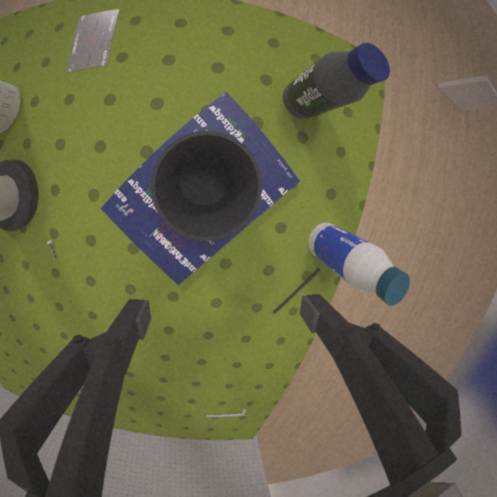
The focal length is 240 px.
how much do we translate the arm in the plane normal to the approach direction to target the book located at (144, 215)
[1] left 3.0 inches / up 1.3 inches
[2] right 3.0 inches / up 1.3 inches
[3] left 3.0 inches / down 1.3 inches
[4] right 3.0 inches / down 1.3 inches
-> 1
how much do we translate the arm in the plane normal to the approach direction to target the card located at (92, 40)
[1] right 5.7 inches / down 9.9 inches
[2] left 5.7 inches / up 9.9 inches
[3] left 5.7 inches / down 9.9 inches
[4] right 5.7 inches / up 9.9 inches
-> 2
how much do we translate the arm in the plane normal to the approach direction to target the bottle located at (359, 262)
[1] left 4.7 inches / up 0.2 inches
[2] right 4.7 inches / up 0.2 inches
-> 2
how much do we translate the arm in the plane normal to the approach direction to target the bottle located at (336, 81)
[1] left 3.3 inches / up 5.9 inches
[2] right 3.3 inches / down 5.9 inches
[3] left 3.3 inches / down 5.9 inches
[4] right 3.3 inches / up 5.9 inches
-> 4
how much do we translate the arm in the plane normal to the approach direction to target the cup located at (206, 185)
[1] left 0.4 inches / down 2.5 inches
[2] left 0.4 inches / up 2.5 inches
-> 2
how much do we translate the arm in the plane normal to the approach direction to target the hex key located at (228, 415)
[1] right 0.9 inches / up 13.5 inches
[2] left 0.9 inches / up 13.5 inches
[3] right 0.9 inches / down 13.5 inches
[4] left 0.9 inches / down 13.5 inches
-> 3
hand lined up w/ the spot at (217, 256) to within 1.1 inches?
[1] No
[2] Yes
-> 2
